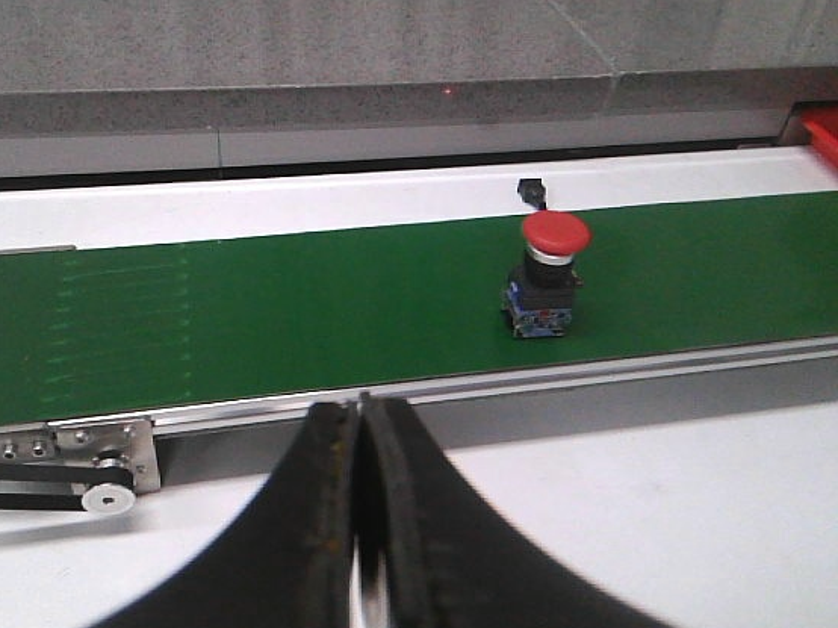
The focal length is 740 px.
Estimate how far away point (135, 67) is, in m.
0.655
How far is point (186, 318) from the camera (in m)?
0.459
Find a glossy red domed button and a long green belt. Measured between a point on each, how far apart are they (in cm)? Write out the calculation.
Glossy red domed button: pixel (554, 232), depth ≈ 43.3 cm
Long green belt: pixel (53, 335), depth ≈ 44.5 cm
Offset across the image ≈ 30.2 cm
Depth offset = 44.5 − 43.3 = 1.2 cm
Total distance = √(offset across the image² + depth offset²) = √(30.2² + 1.2²) = 30.2 cm
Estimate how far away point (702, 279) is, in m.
0.498
